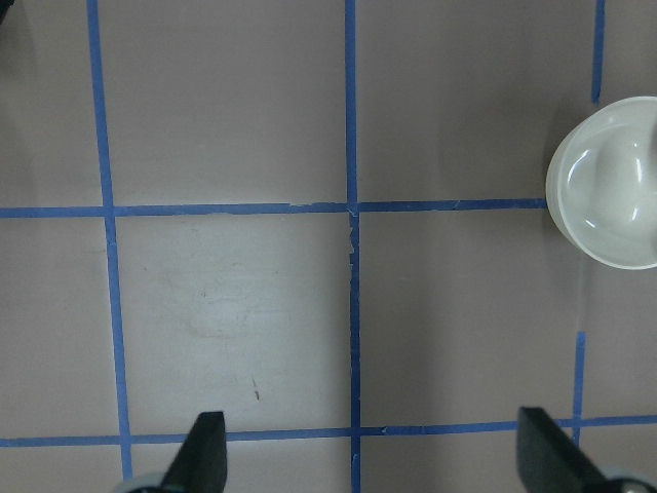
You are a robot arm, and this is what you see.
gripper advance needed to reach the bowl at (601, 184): 0.33 m
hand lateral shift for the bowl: right by 0.25 m
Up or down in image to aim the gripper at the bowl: up
